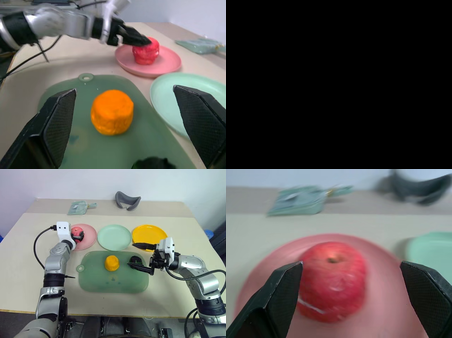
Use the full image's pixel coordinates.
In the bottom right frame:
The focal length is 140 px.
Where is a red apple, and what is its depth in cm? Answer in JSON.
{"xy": [331, 280], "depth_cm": 11.3}
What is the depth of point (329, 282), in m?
0.113
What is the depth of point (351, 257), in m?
0.135
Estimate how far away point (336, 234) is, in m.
0.232
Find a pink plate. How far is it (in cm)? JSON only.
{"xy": [265, 267], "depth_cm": 18.0}
